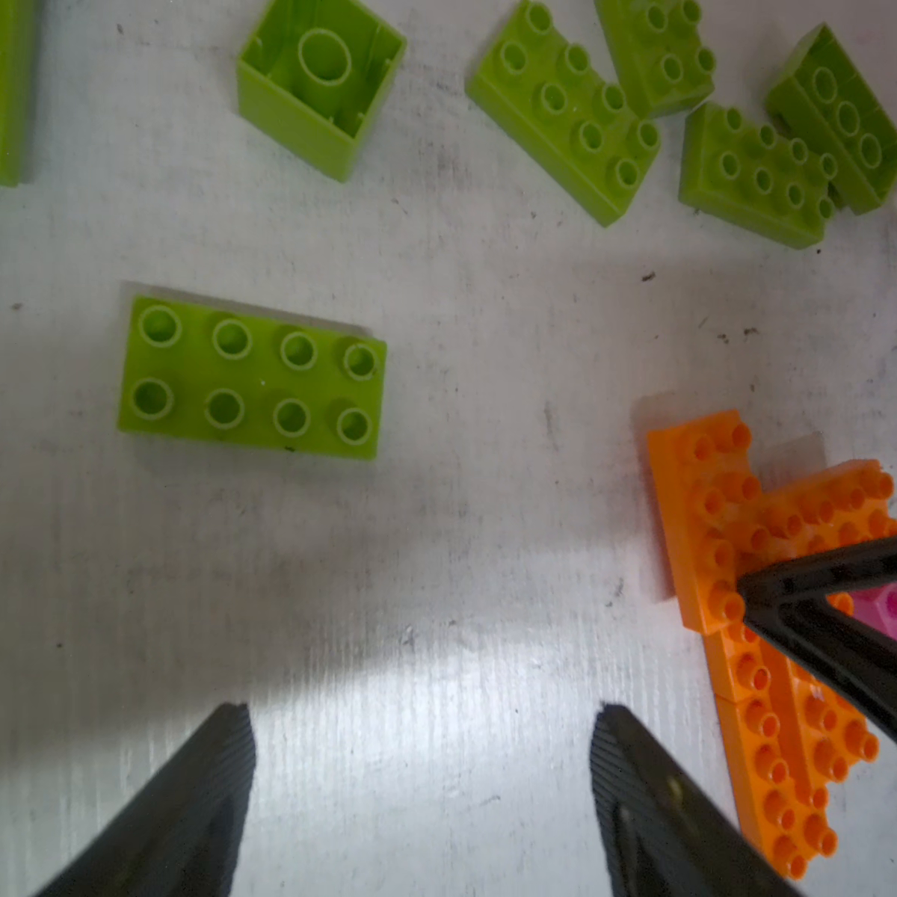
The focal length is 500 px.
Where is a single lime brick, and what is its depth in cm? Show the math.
Pixel: (253, 376)
Opposite edges: (125, 362), (382, 393)
Apparent size = √((382 − 125)² + (393 − 362)²) = 259 px
Actual size ≈ 6.2 cm
Depth = focal length × actual size / apparent size = 500 × 6.2 / 259 = 12.0 cm
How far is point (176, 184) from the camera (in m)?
0.130
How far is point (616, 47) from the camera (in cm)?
17.1
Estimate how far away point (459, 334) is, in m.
0.154
